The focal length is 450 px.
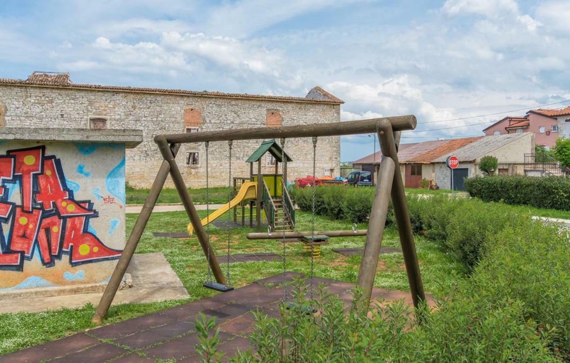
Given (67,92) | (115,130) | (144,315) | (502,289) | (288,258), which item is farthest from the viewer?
(67,92)

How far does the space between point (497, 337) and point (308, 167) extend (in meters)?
32.5

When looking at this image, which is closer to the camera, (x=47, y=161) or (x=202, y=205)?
(x=47, y=161)

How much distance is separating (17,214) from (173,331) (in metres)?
3.06

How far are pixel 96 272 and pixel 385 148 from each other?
4.86m

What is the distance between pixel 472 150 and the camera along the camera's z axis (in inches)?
1487

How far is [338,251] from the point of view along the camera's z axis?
33.0 feet

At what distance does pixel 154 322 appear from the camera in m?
5.11

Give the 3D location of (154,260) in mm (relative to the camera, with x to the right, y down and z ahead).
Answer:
(-2581, 1556, 8805)

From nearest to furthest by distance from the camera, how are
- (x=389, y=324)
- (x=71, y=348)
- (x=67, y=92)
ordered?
1. (x=389, y=324)
2. (x=71, y=348)
3. (x=67, y=92)

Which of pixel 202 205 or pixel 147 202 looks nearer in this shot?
pixel 147 202

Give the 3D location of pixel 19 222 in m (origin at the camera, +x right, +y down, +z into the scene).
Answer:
(-3.67, 0.57, 6.16)

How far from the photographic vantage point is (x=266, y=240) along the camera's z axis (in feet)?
38.5

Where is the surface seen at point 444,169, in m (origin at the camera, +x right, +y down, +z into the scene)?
(13.31, -0.97, 37.28)

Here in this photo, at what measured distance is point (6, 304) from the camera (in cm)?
580

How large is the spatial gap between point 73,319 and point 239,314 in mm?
1931

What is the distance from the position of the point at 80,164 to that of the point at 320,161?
29.2 m

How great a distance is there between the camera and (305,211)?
19.0 m

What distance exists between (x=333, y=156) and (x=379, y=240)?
1283 inches

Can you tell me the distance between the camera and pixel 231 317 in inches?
208

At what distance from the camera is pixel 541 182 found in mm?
18500

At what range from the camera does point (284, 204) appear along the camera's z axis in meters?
11.0
